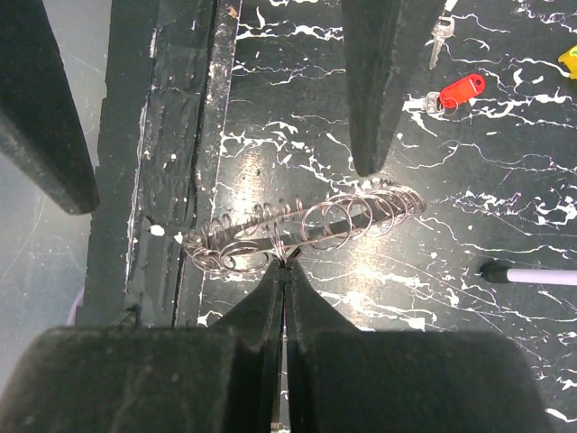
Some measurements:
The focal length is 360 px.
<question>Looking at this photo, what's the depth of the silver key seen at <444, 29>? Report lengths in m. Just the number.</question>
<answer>0.369</answer>
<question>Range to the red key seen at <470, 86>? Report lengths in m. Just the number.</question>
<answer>0.368</answer>
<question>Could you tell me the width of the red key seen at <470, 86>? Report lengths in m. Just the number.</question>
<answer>0.023</answer>
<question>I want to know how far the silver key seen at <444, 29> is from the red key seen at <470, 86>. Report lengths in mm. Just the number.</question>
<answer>66</answer>
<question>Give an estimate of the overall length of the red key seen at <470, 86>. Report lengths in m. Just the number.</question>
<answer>0.050</answer>
